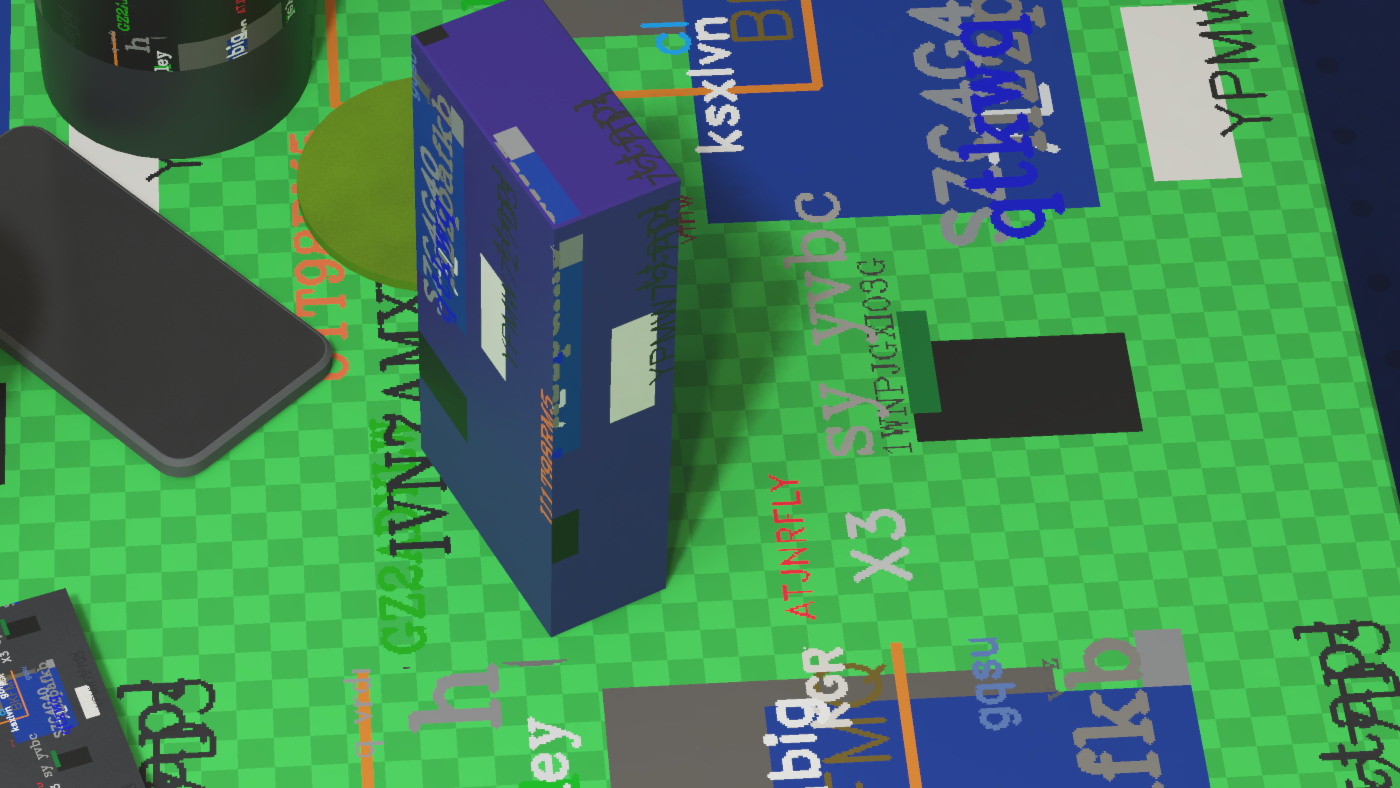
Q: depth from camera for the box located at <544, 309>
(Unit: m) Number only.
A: 1.30
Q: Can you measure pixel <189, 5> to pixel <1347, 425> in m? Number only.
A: 0.38
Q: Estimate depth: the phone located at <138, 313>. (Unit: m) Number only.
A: 1.48
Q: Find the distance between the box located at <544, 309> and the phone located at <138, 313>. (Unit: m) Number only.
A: 0.22
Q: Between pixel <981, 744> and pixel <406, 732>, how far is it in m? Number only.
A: 0.17
